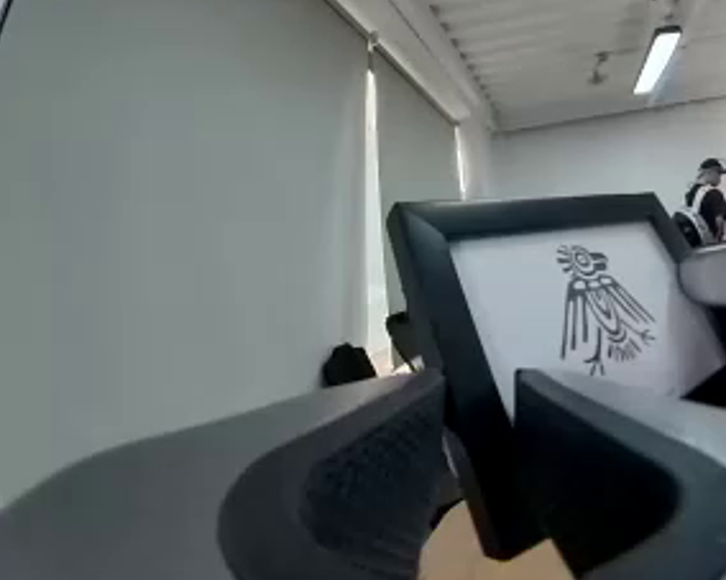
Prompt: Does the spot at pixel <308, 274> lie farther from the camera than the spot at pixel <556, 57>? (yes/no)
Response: no

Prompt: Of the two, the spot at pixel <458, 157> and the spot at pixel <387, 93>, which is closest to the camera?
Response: the spot at pixel <387, 93>

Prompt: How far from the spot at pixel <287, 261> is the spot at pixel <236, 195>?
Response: 0.36m

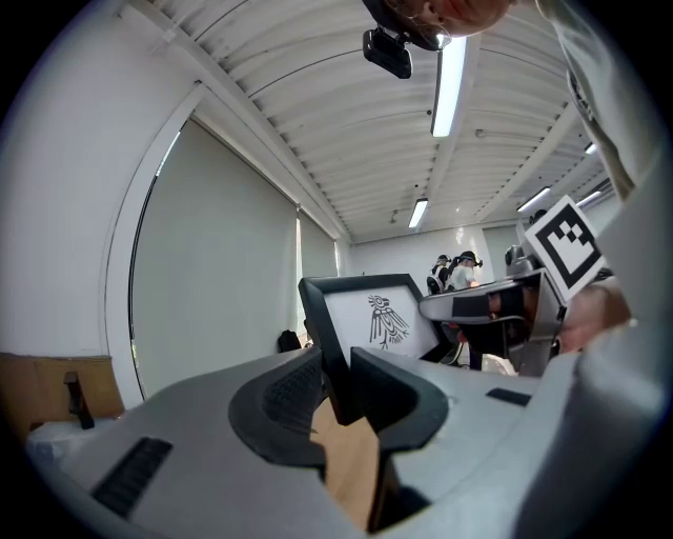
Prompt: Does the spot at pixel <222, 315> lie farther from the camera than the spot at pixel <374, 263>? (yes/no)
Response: no

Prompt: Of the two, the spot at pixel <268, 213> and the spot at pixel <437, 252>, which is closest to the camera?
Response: the spot at pixel <268, 213>

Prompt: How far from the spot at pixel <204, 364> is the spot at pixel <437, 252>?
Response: 5.64m

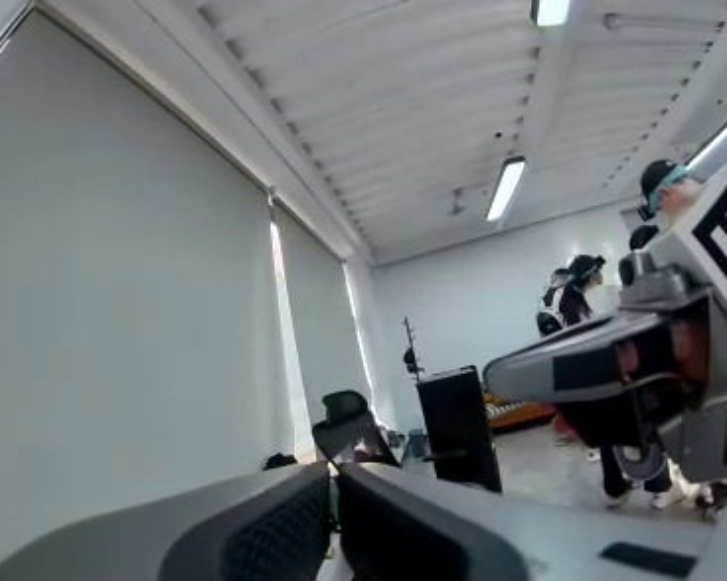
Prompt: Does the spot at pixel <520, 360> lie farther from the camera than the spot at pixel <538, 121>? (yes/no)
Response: no

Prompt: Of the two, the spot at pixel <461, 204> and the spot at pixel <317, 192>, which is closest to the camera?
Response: the spot at pixel <317, 192>

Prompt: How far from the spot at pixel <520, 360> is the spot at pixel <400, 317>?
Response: 4.59m

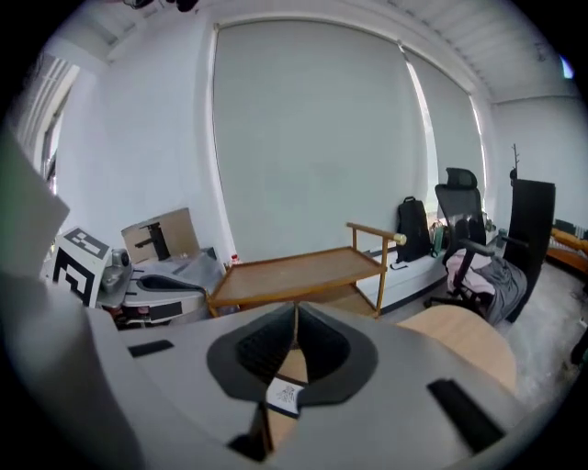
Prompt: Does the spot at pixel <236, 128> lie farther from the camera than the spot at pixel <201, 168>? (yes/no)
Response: yes

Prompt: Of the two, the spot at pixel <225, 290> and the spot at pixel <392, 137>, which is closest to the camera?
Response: the spot at pixel <225, 290>

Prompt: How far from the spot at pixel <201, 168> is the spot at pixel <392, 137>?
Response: 1.35m

